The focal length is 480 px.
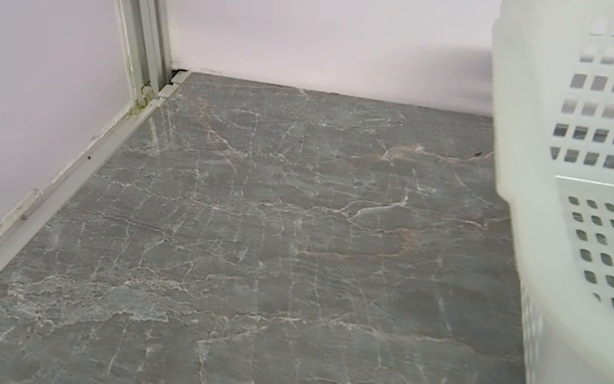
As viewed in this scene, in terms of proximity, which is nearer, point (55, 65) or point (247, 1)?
point (55, 65)

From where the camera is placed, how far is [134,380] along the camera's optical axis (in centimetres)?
21.2

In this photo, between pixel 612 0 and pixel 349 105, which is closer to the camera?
pixel 612 0

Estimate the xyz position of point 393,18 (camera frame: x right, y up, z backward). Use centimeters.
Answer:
(6.5, 13.2, -43.1)

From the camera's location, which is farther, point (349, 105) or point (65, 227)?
point (349, 105)

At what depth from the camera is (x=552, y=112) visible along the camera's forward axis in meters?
0.33

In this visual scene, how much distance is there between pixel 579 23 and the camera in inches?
12.30

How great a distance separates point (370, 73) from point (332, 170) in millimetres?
142

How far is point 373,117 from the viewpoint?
410 millimetres

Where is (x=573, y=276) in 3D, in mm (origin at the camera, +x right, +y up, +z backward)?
(66, -21, -139)

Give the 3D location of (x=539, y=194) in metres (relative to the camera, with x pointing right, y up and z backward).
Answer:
(0.068, -0.002, -0.164)

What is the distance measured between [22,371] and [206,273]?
108 millimetres

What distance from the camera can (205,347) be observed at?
0.755ft

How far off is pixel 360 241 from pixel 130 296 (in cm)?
13.8

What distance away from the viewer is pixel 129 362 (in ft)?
0.72

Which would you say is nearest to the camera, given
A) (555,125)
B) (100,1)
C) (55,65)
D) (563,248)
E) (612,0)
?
(563,248)

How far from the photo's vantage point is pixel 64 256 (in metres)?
0.27

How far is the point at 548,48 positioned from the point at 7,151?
1.183ft

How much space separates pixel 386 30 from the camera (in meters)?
0.44

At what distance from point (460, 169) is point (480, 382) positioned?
162 mm

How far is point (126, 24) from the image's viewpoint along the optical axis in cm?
44.6

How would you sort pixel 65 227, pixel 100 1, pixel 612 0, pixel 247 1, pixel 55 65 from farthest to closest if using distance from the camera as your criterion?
pixel 247 1 → pixel 100 1 → pixel 55 65 → pixel 612 0 → pixel 65 227
